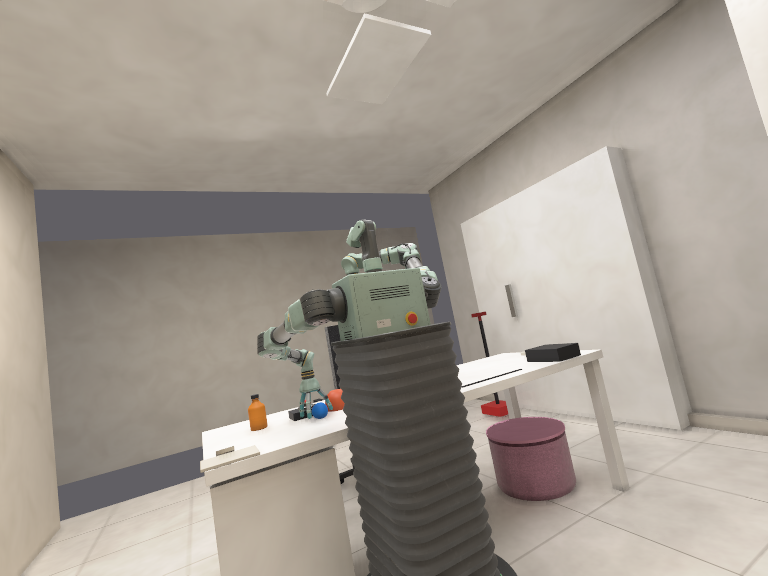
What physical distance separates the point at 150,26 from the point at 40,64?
0.719 meters

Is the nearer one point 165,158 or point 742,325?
point 742,325

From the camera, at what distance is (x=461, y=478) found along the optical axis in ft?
3.496

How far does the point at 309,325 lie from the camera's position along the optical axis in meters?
1.227

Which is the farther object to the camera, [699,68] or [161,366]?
[161,366]

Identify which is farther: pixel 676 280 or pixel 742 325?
pixel 676 280

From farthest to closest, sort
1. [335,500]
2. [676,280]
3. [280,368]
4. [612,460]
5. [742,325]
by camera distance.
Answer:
[280,368] > [676,280] > [742,325] > [612,460] > [335,500]

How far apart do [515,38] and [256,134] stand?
2.145 m

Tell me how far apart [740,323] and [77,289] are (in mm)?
6659

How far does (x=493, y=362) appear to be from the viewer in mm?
2384

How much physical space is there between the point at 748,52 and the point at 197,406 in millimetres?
5887

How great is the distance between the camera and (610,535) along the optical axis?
1.672 metres

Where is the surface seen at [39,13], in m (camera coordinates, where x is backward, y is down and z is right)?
(-1.831, -1.358, -1.704)

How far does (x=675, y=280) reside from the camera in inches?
108.02

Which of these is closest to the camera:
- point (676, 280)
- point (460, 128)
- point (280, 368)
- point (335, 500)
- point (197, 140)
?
point (335, 500)

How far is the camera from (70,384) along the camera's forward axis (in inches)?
177.63

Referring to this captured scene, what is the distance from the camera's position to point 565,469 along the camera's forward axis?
2102 mm

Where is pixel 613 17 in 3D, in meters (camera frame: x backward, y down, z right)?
(-2.576, -1.883, 1.598)

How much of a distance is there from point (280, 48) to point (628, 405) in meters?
3.616

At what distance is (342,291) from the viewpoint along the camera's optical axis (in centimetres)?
121.7

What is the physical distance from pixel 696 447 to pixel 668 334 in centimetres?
80.8

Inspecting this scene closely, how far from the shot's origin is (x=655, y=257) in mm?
2844

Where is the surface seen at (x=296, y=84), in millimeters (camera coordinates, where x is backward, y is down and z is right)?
(-2659, -1463, -629)
